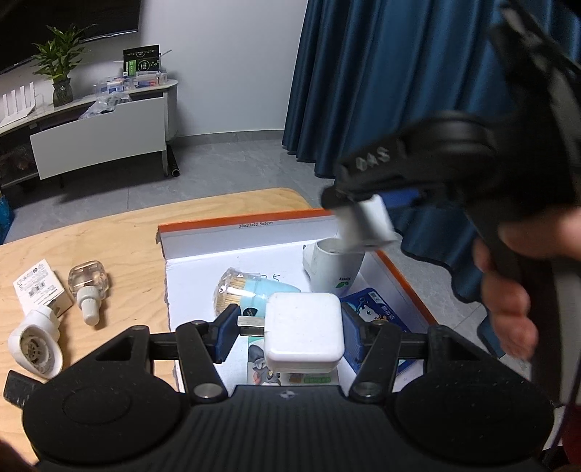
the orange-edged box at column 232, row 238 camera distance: 0.304 m
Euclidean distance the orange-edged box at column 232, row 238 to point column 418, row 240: 0.829 m
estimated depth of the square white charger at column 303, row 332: 0.128 m
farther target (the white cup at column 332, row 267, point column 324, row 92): Point column 324, row 92
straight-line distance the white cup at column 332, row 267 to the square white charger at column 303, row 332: 0.128 m
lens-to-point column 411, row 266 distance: 0.944 m
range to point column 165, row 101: 0.846 m
